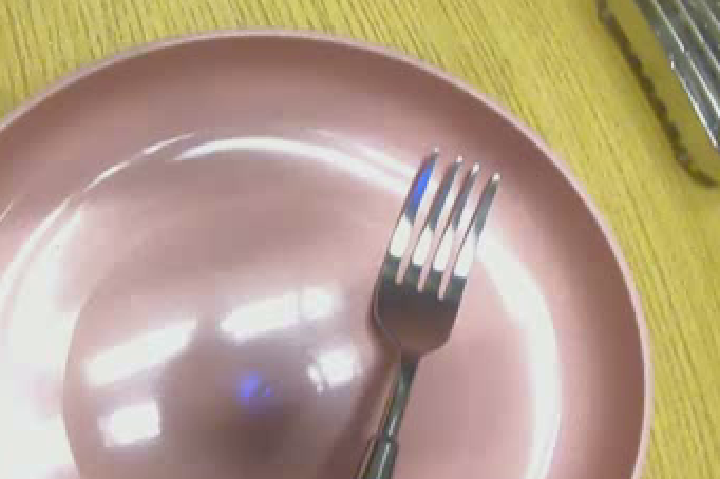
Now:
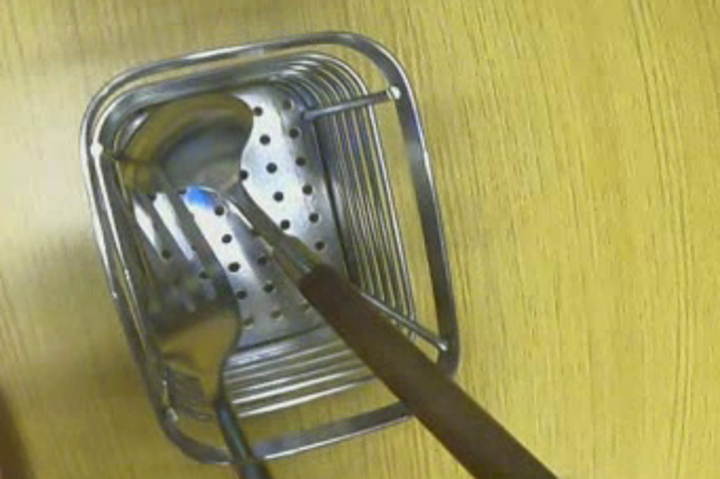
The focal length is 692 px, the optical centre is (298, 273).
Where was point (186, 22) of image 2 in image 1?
out of view
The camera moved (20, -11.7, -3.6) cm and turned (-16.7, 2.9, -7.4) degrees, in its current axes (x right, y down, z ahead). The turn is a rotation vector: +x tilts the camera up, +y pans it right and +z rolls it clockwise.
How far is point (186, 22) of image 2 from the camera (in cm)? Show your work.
Match in image 1: out of view, so can't triangulate
Depth ≈ 24.3 cm
